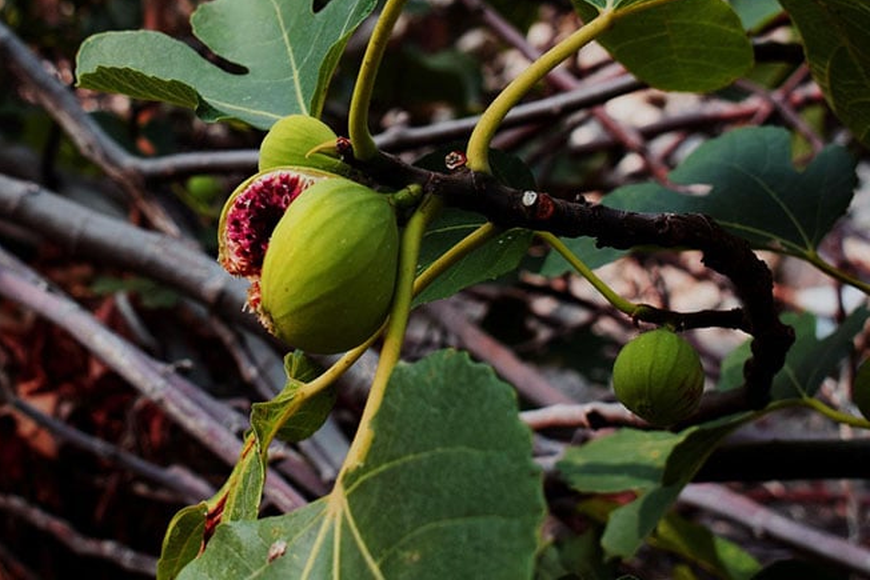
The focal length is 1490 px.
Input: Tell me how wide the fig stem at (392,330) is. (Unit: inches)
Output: 0.2 in
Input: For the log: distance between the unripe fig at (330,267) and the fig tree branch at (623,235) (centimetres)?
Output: 9.8 cm
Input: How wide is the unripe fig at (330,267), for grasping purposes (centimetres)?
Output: 3.6 cm
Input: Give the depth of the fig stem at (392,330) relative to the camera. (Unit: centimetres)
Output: 41.3 cm
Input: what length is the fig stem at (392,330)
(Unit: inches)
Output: 3.3 in
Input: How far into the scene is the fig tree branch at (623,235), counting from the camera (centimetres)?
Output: 44.6 cm
